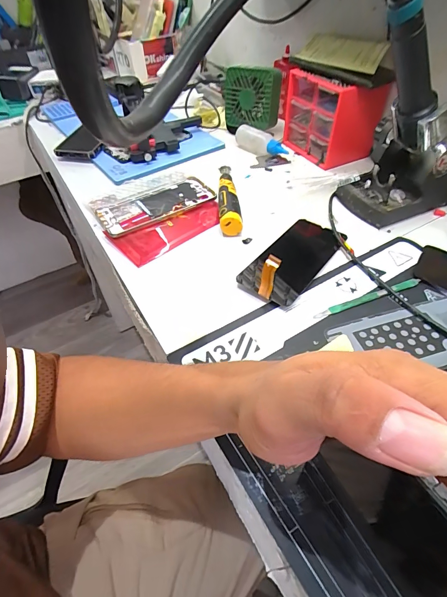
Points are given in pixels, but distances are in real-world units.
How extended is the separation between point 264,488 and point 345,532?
0.194 ft

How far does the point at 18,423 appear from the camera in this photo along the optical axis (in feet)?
0.830

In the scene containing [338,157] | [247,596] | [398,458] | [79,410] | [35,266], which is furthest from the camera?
[35,266]

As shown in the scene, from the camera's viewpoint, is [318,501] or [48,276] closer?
[318,501]

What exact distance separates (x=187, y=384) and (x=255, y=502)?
0.347ft

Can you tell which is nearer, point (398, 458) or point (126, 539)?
point (398, 458)

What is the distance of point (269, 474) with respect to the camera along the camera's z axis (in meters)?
0.253

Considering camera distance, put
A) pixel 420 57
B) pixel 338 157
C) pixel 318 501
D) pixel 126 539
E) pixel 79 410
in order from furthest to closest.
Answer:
1. pixel 338 157
2. pixel 126 539
3. pixel 420 57
4. pixel 79 410
5. pixel 318 501

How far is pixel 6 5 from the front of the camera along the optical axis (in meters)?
0.766

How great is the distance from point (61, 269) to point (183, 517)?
4.201 feet

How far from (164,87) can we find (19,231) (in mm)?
1184

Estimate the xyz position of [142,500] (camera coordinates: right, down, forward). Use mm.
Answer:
(-98, 245, 404)

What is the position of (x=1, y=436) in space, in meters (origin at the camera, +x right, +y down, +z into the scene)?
(-0.162, 0.100, 0.243)

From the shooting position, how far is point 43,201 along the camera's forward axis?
41.66 inches

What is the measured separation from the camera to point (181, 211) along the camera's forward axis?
47.3 cm

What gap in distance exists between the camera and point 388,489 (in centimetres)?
43.8

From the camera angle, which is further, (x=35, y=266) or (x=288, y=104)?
(x=35, y=266)

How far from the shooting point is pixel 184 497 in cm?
41.6

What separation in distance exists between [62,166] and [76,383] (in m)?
0.465

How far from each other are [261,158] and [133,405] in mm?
499

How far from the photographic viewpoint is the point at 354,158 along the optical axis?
590 mm

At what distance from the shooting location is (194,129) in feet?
2.102

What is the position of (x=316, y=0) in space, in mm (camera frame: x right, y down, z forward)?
(149, -477, 534)
